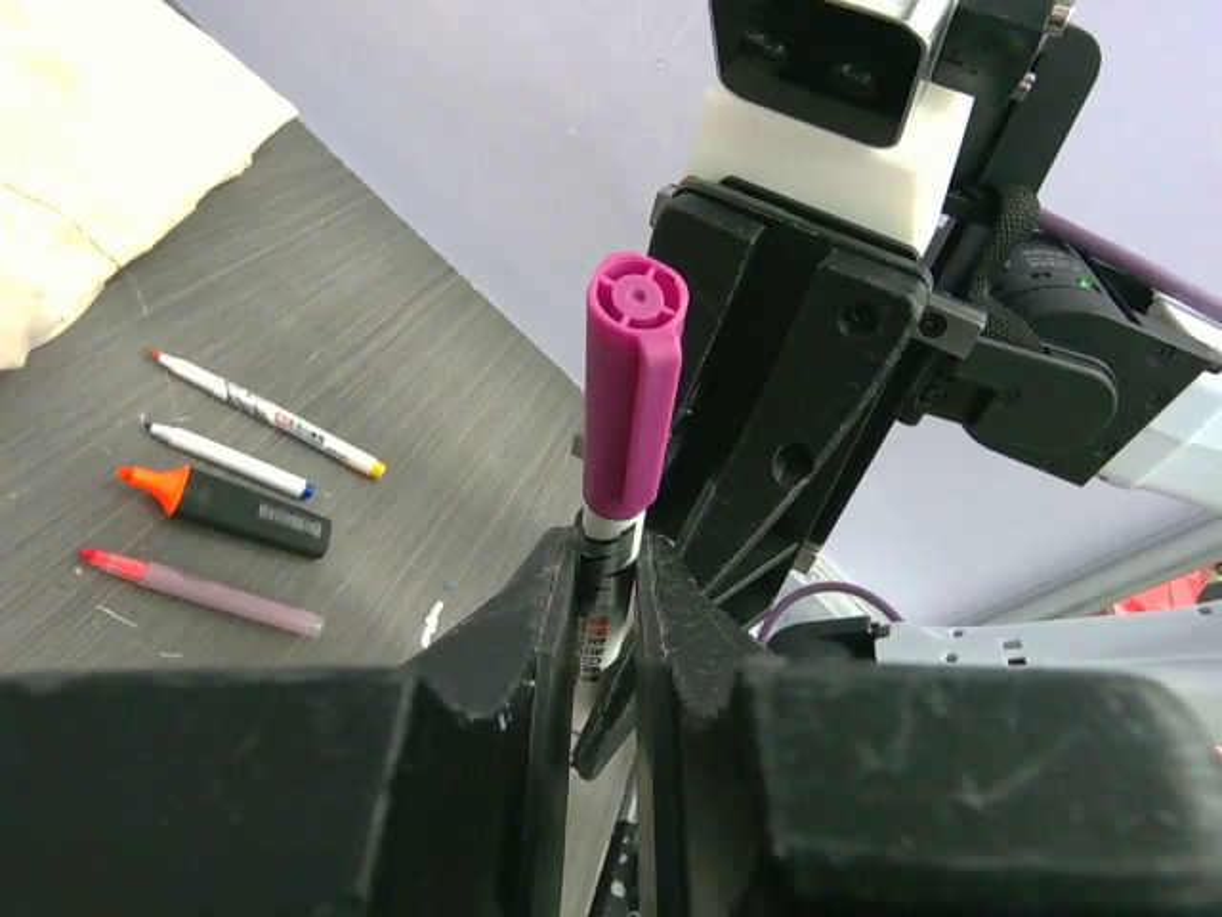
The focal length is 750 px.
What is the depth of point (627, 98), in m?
0.563
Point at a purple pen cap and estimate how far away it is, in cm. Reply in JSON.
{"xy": [634, 297], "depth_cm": 9.2}
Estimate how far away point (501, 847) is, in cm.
6.0
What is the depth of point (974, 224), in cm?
22.1
